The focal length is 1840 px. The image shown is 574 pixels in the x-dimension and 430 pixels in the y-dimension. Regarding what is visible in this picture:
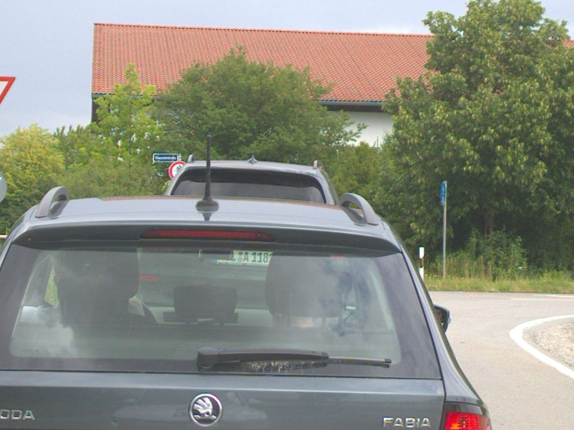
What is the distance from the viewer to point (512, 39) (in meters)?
51.9

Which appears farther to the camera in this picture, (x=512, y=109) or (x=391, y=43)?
(x=391, y=43)

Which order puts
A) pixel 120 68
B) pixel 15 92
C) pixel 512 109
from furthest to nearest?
pixel 120 68, pixel 512 109, pixel 15 92

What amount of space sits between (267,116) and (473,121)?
9.26 m

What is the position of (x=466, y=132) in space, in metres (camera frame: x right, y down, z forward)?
(4.91, -2.23, 50.61)

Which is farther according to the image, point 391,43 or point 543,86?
point 391,43

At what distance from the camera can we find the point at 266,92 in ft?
191

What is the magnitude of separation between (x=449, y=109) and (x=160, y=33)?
29384mm

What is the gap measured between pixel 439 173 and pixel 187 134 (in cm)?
980

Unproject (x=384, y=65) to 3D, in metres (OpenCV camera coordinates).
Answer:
(3.93, -6.01, 74.43)

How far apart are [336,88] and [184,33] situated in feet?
66.7

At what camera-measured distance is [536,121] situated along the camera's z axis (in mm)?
50465

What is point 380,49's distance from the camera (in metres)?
77.5

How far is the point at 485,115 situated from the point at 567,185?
11.1 feet

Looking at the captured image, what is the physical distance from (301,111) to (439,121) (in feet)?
22.0

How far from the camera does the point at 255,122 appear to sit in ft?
191

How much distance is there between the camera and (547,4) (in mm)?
52964

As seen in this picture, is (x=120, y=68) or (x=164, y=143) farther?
(x=120, y=68)

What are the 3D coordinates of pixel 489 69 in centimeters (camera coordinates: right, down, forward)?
(572, -409, 5214)

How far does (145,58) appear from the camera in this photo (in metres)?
73.0

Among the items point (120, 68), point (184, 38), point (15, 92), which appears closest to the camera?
point (15, 92)

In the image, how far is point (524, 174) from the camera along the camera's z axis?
5046 cm

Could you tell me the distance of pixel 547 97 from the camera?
5073 centimetres
